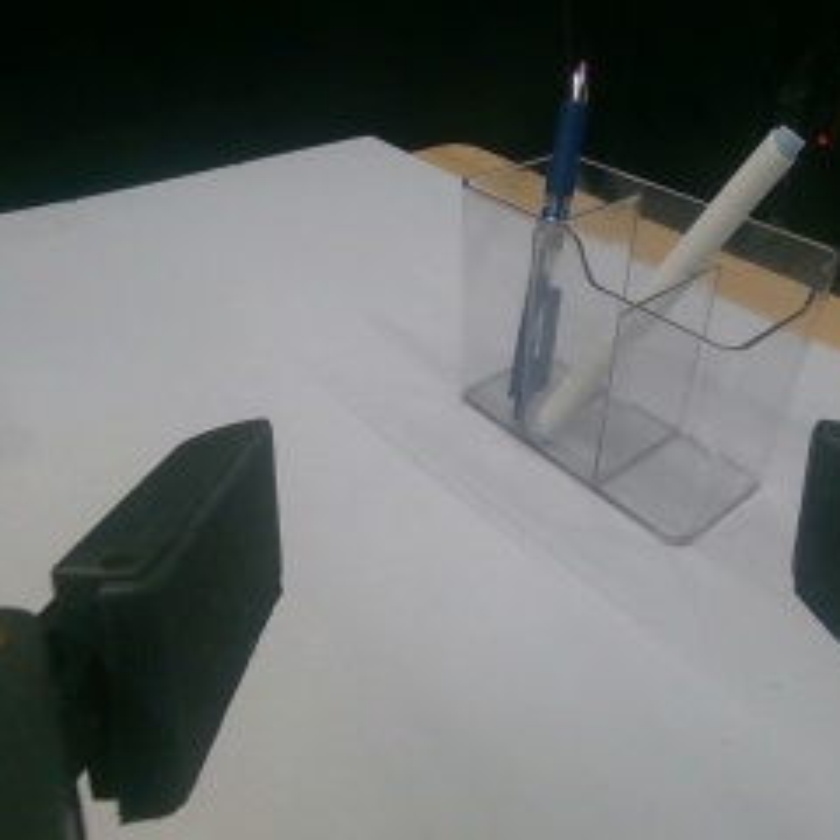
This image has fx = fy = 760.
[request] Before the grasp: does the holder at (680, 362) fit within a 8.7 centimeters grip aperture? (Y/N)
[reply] N.
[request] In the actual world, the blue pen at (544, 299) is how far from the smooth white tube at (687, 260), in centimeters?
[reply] Just about 5.3 centimeters.
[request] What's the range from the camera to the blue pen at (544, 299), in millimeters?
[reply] Looks like 280 millimeters.
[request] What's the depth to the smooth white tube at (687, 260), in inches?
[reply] It's 10.7 inches away.
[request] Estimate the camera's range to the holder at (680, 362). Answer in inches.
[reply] 9.5 inches, roughly.
